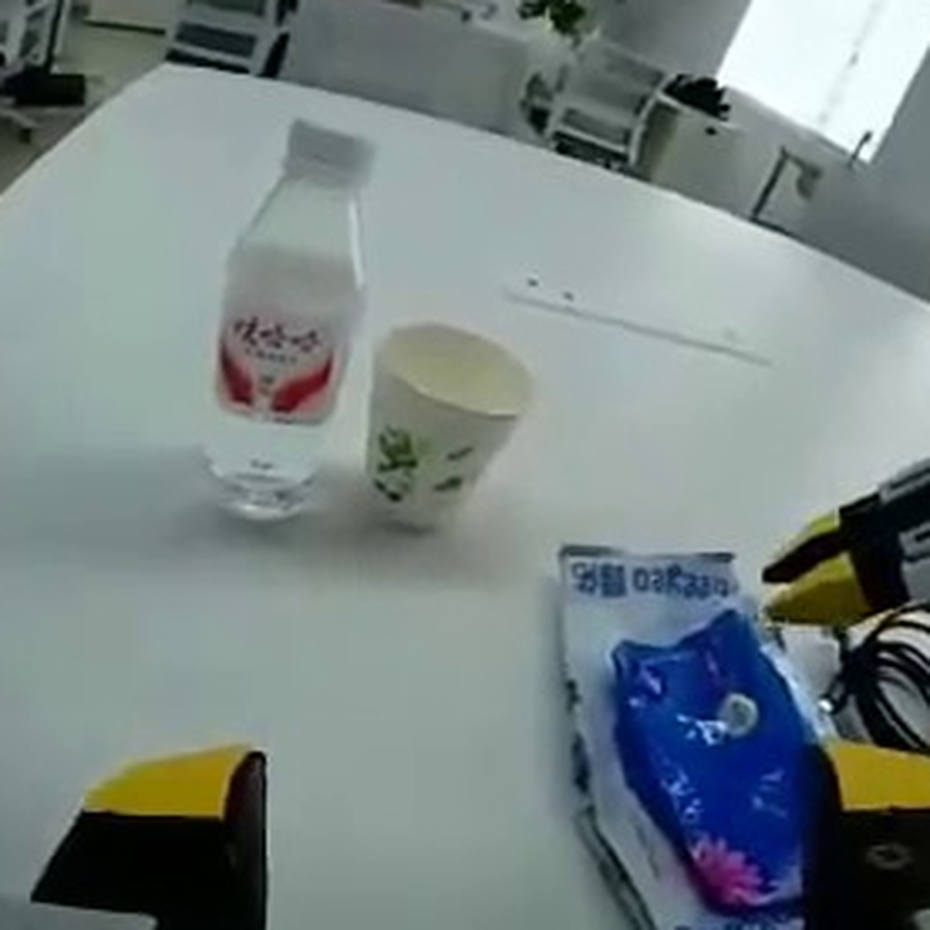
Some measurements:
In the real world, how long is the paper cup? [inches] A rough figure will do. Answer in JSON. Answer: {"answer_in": 4}
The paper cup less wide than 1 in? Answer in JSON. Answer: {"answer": false}
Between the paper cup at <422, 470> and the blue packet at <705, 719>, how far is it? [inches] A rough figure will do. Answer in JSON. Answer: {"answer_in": 7}
